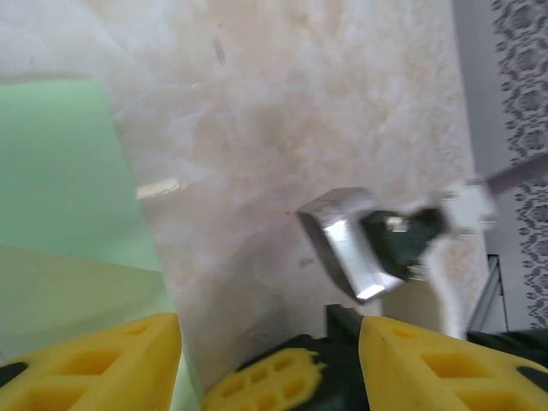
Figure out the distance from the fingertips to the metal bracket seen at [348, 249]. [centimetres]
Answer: Something like 3.8 centimetres.
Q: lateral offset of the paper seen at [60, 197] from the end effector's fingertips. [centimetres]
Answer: I'd say 6.9 centimetres to the left.
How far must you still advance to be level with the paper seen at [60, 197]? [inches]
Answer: About 1.2 inches along the axis.
